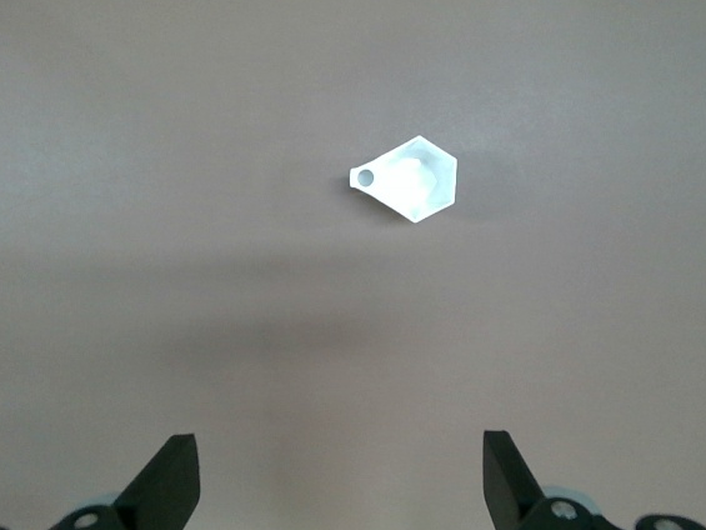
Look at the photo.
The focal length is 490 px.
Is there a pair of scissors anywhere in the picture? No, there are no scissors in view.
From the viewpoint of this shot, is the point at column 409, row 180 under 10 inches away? no
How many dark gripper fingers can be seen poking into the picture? Two dark gripper fingers are visible.
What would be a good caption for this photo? A pale angular object with a hole rests on a plain surface in front of a gripper.
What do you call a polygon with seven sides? A heptagon
